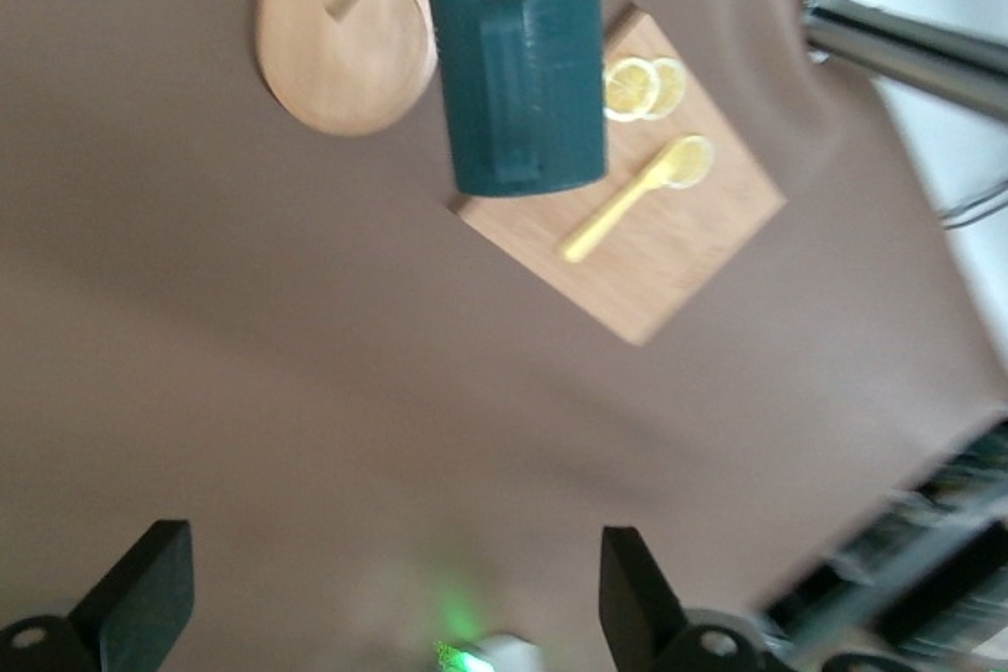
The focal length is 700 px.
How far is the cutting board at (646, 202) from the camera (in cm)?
71.2
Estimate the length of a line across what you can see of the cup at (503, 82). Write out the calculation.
Physical span ≈ 7.0 cm
Opposite edges: (444, 91), (601, 69)
Span in the image = √((601 - 444)² + (91 - 69)²) = 159 px
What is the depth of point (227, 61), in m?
0.50
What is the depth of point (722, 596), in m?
1.48
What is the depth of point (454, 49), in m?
0.29
